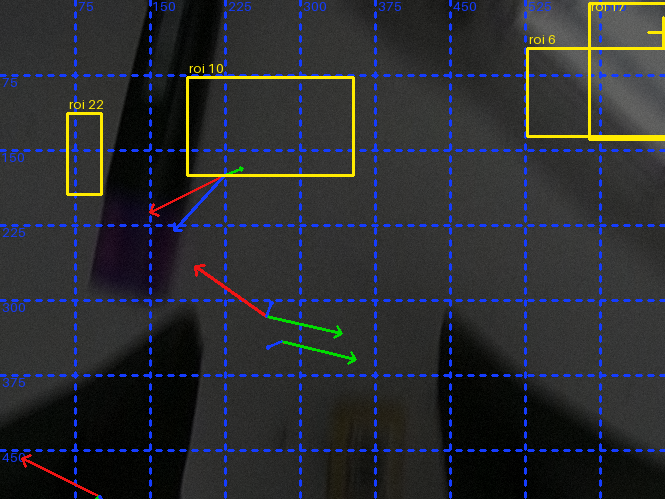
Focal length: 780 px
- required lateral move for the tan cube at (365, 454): right
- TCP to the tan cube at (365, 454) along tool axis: 2.2 cm
